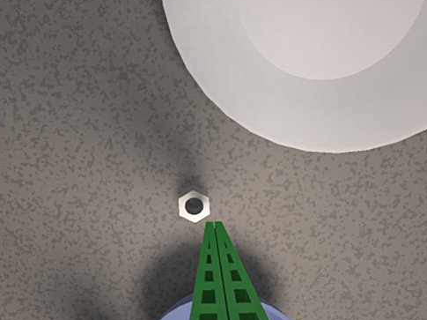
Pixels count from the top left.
How far does the camera sit from the point at <1, 101>? Tell me briefly.
Answer:
Somewhere near 5.1 inches.
Give me the range from the camera to the plate at pixel <324, 29>. Tell me briefly.
Answer:
Around 5.3 inches.
Would you say the nut at pixel <190, 211> is behind the point at <396, 271>, depth-wise, from the camera's view? Reply YES or NO.
Answer:
NO
Estimate the distance from the camera to the point at <323, 83>. Tell me briefly.
Answer:
The point at <323, 83> sits about 5.5 inches away.
Which is closer to where the photo was taken from, the point at <144, 98> or the point at <44, 315>? Tell me briefly.
Answer:
The point at <144, 98>.
Depth-wise, which is further back, the point at <383, 47> or the point at <22, 284>? Tell me briefly.
Answer:
I think the point at <22, 284>.
How far do you reckon the nut at pixel <190, 211> is from the plate at pixel <324, 29>? Tell me briefly.
Answer:
5.4 inches or so.
